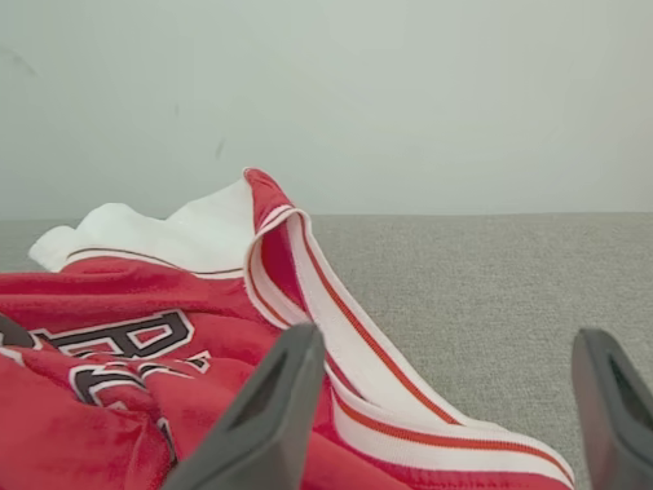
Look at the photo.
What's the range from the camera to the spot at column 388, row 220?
~42.9 centimeters
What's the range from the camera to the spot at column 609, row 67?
~54.7 centimeters
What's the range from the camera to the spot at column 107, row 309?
~29.2 centimeters
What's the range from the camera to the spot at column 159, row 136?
~60.9 centimeters
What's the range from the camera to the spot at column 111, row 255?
~32.3 centimeters
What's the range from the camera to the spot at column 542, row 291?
~33.1 centimeters
